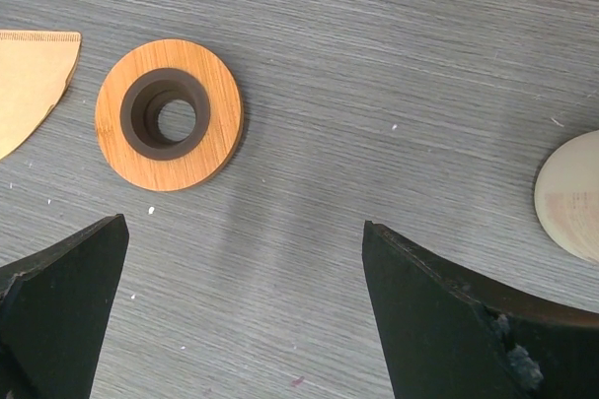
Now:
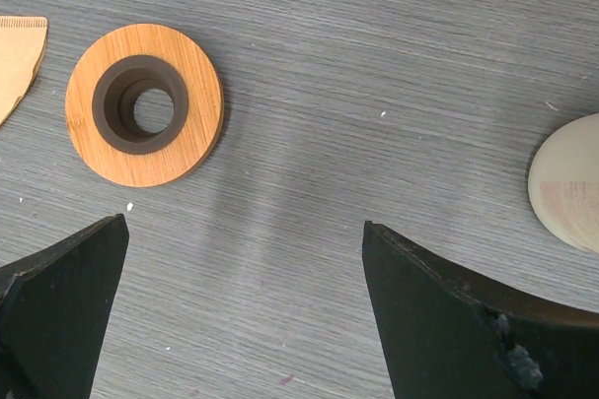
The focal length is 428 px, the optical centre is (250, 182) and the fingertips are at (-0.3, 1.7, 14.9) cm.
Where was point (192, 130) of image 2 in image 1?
[213, 139]
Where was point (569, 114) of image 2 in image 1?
[575, 130]
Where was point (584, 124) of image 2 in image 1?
[587, 139]
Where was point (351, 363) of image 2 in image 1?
[360, 366]
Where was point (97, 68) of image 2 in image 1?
[125, 80]
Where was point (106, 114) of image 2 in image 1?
[132, 123]
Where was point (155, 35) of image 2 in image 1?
[181, 50]
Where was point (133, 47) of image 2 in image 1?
[160, 61]
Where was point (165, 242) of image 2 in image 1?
[183, 245]
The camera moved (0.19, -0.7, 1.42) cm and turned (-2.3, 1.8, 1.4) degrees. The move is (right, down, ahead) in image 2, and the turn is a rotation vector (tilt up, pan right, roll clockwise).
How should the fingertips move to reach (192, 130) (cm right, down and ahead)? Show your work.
Same point in image 1: (213, 139)
Lens distortion: small
With the camera's turn undone = (213, 139) rotated by (2.3, -1.8, -1.4) degrees = (198, 122)
Parallax in y = 122 − 130 = -8 px, too small to triangulate
Estimated depth ≈ 25.3 cm
Right of the camera = (x − centre x) × depth ÷ focal length = (192 − 250) × 25.3 ÷ 428 = -3.4 cm
Down from the camera = (y − centre y) × depth ÷ focal length = (130 − 182) × 25.3 ÷ 428 = -3.1 cm
Offset = (right, down, depth) − fingertips = (-3.4, -3.1, 25.3) − (-0.3, 1.7, 14.9) = (-3.1, -4.8, 10.4) cm
Between the fingers? no
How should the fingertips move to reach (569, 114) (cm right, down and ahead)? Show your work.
Same point in image 1: (575, 130)
Lens distortion: small
With the camera's turn undone = (575, 130) rotated by (2.3, -1.8, -1.4) degrees = (555, 106)
Parallax in x = 555 − 569 = -14 px
Pixels from centre = 555 − 250 = 305 px
Depth = (focal length × move right − pixels from centre × move ahead) ÷ parallax = (428 × 0.19 − 305 × 1.42) ÷ (-14) = (81.32 − 433.1) ÷ (-14) = -351.78 ÷ (-14) = 25.1 cm
Right of the camera ≈ 19.0 cm
Down from the camera ≈ -4.0 cm
Offset = (right, down, depth) − fingertips = (19.0, -4.0, 25.1) − (-0.3, 1.7, 14.9) = (19.3, -5.7, 10.2) cm
Between the fingers? no
